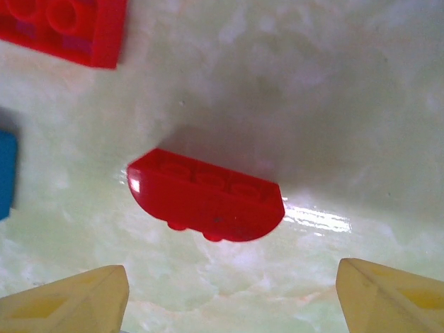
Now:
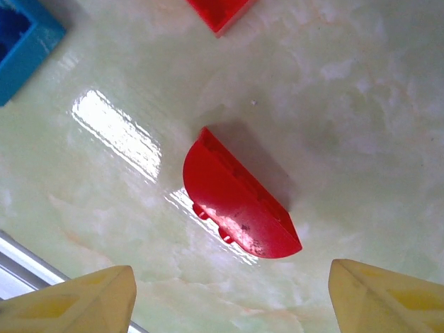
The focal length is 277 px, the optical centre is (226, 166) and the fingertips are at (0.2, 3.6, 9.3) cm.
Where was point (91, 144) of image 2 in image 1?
[83, 211]
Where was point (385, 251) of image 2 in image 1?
[410, 171]
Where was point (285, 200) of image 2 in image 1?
[267, 173]
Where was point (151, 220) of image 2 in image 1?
[163, 252]
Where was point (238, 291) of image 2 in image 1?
[281, 283]
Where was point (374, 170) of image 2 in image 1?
[336, 96]
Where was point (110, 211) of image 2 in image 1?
[128, 260]
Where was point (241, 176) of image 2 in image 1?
[203, 174]
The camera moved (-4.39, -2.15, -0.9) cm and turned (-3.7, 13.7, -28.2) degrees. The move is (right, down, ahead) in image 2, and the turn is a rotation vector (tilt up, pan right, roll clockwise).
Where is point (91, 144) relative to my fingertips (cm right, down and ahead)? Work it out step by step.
Same point in image 1: (83, 211)
Lens distortion: small
Without the rotation = (83, 211) rotated by (3.7, -13.7, 28.2) degrees = (-13, 96)
Shift in x = -13 − 91 = -104 px
Pixels from centre = -13 − 226 = -239 px
Depth = (focal length × move right − pixels from centre × move ahead) ÷ shift = (277 × (-4.39) − (-239) × (-0.9)) ÷ (-104) = (-1216.03 − 215.1) ÷ (-104) = -1431.13 ÷ (-104) = 13.8 cm
Right of the camera = (x − centre x) × depth ÷ focal length = (91 − 226) × 13.8 ÷ 277 = -6.7 cm
Down from the camera = (y − centre y) × depth ÷ focal length = (144 − 166) × 13.8 ÷ 277 = -1.1 cm
From the fingertips = (right, down, depth) − fingertips = (-6.7, -1.1, 13.8) − (0.2, 3.6, 9.3) = (-6.9, -4.7, 4.5) cm
Between the fingers? no
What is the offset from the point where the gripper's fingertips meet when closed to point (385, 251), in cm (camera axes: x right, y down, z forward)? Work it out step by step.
Same point in image 1: (410, 171)
Lens distortion: small
Without the rotation = (410, 171) rotated by (3.7, -13.7, 28.2) degrees = (311, 216)
Shift in x = 311 − 385 = -74 px
Pixels from centre = 311 − 226 = 85 px
Depth = (focal length × move right − pixels from centre × move ahead) ÷ shift = (277 × (-4.39) − 85 × (-0.9)) ÷ (-74) = (-1216.03 − (-76.5)) ÷ (-74) = -1139.53 ÷ (-74) = 15.4 cm
Right of the camera ≈ 9.0 cm
Down from the camera ≈ 4.7 cm
From the fingertips = (right, down, depth) − fingertips = (9.0, 4.7, 15.4) − (0.2, 3.6, 9.3) = (8.8, 1.1, 6.1) cm
Between the fingers? no
